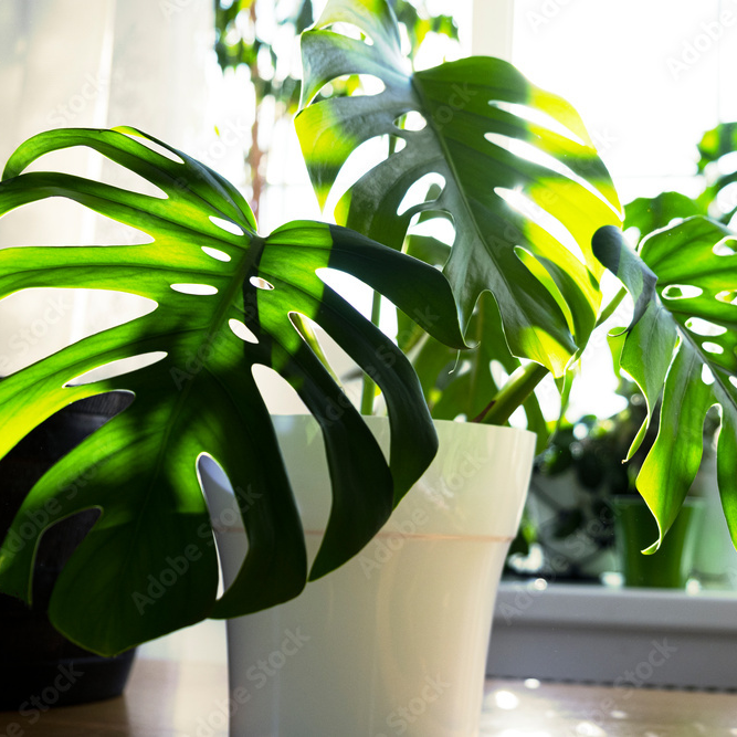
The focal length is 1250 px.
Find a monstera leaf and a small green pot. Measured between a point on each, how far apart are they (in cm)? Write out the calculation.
Monstera leaf: pixel (709, 376), depth ≈ 89.4 cm
Small green pot: pixel (645, 535), depth ≈ 146.7 cm
Offset in the image plane ≈ 19.3 cm
Depth offset = 146.7 - 89.4 = 57.3 cm
Straight-line distance = sqrt(offset in the image plane^2 + depth offset^2) = sqrt(19.3^2 + 57.3^2) = 60.5 cm
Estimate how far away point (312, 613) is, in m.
0.81
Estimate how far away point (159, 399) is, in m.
0.73
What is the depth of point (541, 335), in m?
0.80
